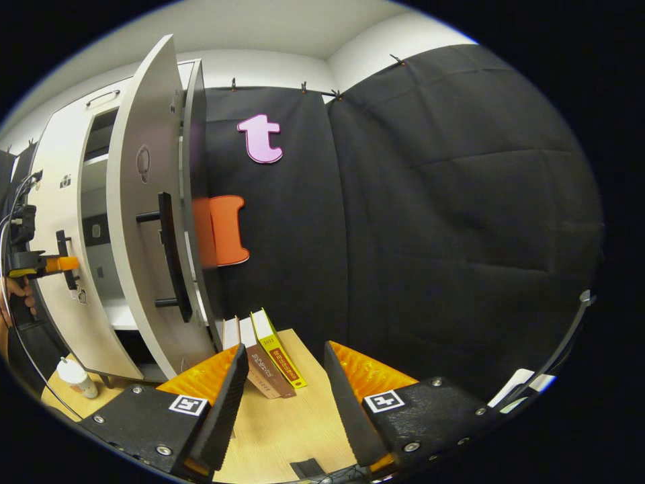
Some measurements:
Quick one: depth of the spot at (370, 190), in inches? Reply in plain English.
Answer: The spot at (370, 190) has a depth from the camera of 32.4 in.
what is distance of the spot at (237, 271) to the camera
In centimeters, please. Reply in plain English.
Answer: The camera sees the spot at (237, 271) at a depth of 75.3 cm.
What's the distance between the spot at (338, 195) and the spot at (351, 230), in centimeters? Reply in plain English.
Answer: The vector from the spot at (338, 195) to the spot at (351, 230) has a length of 17.7 cm.
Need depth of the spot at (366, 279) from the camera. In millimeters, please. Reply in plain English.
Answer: Looking through the camera, the spot at (366, 279) is about 869 mm away.
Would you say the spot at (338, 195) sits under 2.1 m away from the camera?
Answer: Yes.
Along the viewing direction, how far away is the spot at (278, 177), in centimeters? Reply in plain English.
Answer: The spot at (278, 177) sits 79.9 cm from the camera.
